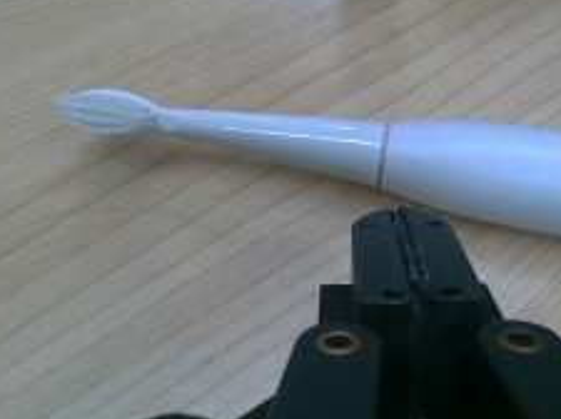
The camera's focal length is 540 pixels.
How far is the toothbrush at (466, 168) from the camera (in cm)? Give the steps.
True size ≈ 2.2 cm
Endpoints: (459, 213), (474, 122)
Apparent size = √((474 − 459)² + (213 − 122)²) = 92 px
Depth = focal length × true size ÷ apparent size = 540 × 2.2 ÷ 92 = 12.9 cm
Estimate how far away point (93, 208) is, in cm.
13.9
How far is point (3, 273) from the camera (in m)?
0.131
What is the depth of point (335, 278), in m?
0.130
